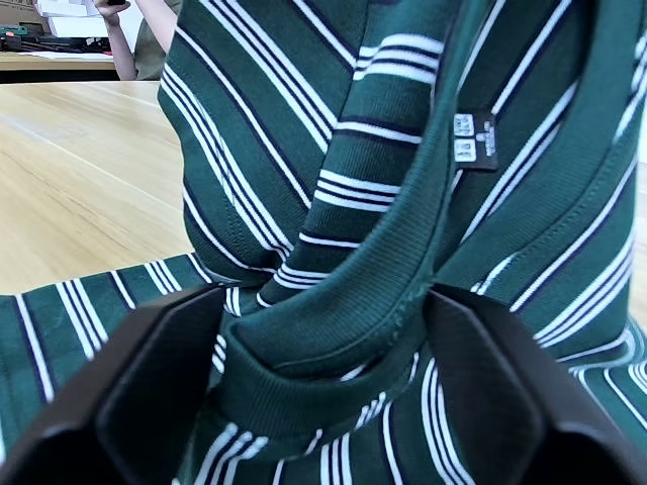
- The point at 26,340 closer than 20 cm to the lens? Yes or no?
- yes
- The ribbed collar at 334,333 and the point at 296,91: which of them is farther from the lens?
- the point at 296,91
- What's the depth to the small label at 473,136?
- around 9.8 cm
